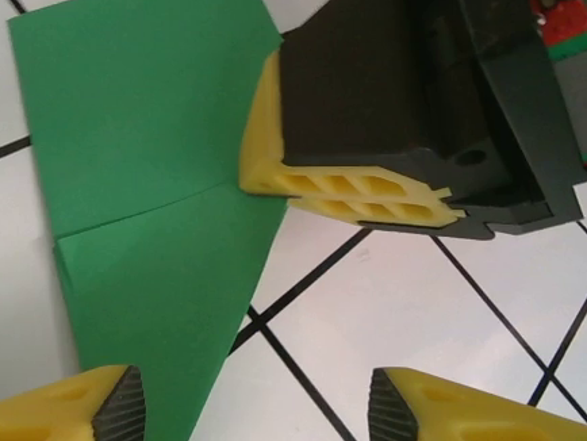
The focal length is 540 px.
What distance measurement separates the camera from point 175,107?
215 mm

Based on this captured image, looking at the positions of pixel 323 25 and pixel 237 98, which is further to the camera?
pixel 237 98

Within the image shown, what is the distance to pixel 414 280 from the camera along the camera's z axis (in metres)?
0.238

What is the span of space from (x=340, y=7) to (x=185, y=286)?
10.4 cm

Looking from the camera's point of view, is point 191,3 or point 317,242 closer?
point 317,242

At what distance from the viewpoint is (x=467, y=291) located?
0.250 meters

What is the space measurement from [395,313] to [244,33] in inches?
5.73

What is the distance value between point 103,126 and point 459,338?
6.71 inches

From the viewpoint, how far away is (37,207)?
0.173 m

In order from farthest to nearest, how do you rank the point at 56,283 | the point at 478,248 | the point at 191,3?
the point at 478,248 > the point at 191,3 > the point at 56,283

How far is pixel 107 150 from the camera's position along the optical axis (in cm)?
19.3

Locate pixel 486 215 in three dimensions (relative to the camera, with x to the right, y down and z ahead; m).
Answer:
(0.046, -0.001, 0.132)

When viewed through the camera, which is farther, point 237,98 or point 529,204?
point 237,98

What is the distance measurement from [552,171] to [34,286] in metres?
0.146

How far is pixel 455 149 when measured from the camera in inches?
4.34

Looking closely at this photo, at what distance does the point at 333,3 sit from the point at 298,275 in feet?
0.352

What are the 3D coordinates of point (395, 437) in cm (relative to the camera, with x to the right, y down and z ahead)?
(1.5, 3.2, 8.3)

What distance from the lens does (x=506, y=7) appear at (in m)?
0.083

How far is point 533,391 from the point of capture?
0.242 m

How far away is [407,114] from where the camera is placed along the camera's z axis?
112 mm

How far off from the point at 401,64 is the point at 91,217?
11.6cm

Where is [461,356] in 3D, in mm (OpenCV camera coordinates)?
(70, 57, 232)

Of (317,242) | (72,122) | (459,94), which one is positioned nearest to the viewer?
(459,94)
